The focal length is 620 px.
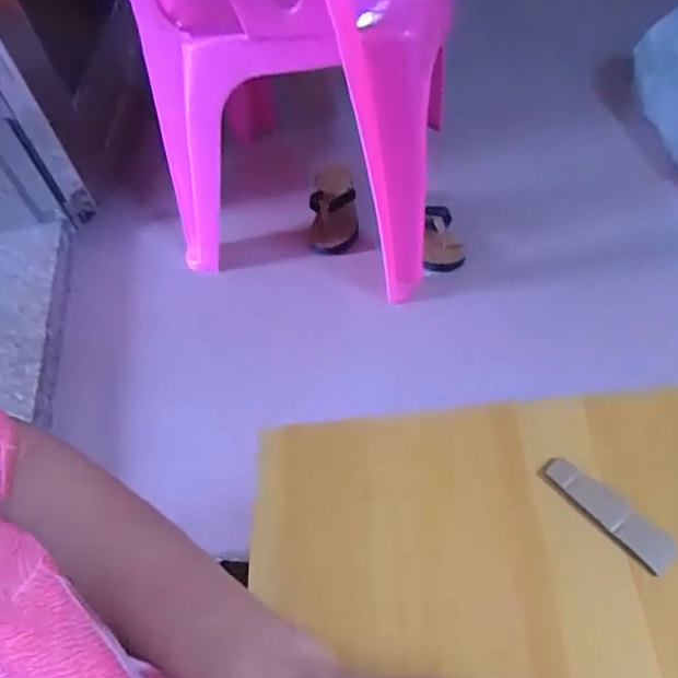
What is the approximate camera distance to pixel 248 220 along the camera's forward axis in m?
1.360

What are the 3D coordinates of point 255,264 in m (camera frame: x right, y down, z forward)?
(-0.158, -0.137, 1.304)

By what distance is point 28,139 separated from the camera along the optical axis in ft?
4.034

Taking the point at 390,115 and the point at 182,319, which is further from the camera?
the point at 182,319

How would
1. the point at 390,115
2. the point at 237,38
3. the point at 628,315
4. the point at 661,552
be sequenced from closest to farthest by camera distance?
the point at 661,552 < the point at 237,38 < the point at 390,115 < the point at 628,315

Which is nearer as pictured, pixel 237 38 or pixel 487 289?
pixel 237 38

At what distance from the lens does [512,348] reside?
49.25 inches

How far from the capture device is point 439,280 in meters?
1.177

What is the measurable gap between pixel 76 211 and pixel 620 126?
1.127m

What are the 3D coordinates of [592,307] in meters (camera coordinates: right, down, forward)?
(0.503, -0.055, 1.187)

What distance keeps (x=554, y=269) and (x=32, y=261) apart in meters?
0.985

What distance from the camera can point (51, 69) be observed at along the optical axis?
4.305 feet

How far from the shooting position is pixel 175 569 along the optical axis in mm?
286

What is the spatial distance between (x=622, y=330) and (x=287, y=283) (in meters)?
0.689

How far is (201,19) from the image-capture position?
97.9cm

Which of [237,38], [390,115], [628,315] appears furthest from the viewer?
[628,315]

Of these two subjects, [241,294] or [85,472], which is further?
[241,294]

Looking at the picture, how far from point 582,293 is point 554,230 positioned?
0.132 metres

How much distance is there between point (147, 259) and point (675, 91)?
117.4 centimetres

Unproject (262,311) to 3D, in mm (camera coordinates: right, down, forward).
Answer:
(-157, -48, 1407)

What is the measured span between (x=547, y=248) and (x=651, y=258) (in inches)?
7.93

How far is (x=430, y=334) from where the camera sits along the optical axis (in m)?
1.256

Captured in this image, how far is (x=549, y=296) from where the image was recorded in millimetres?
1183
